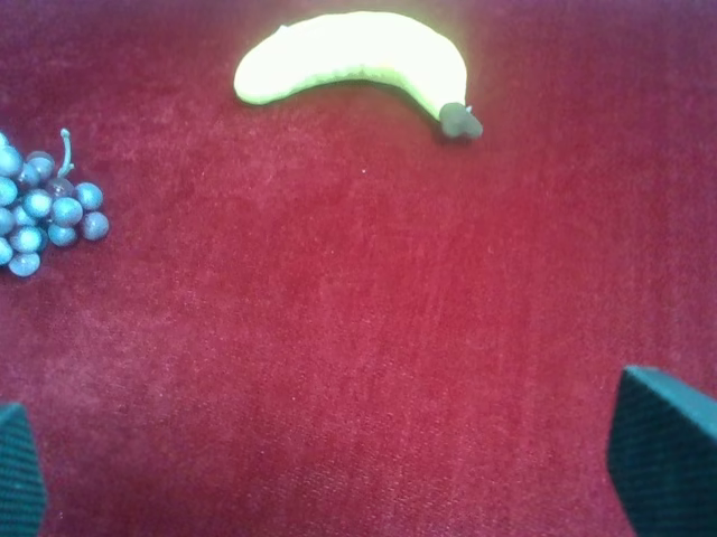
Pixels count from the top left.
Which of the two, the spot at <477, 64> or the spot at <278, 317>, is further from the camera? the spot at <477, 64>
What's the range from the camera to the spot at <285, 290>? 427 mm
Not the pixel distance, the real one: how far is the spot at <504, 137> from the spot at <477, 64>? 78 mm
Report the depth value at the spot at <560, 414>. 373 mm
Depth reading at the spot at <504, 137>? 486 mm
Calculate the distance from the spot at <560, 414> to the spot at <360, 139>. 238 mm
